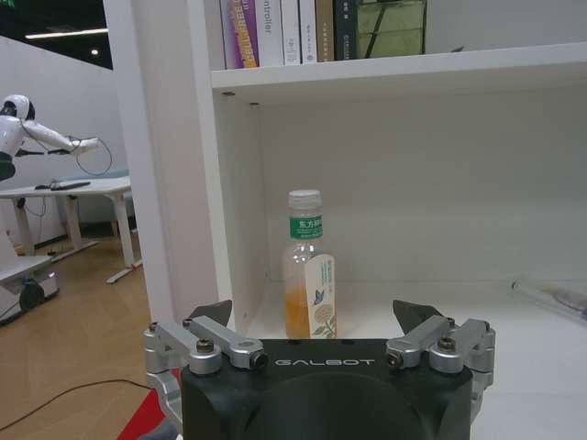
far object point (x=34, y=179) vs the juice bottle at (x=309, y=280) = point (x=34, y=179)
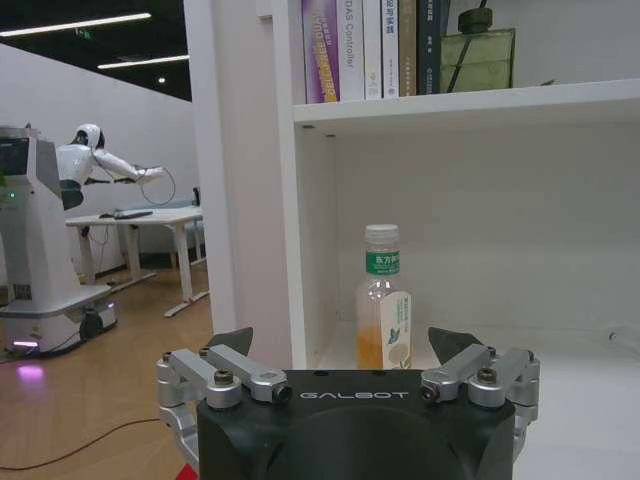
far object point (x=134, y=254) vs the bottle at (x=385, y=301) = point (x=134, y=254)
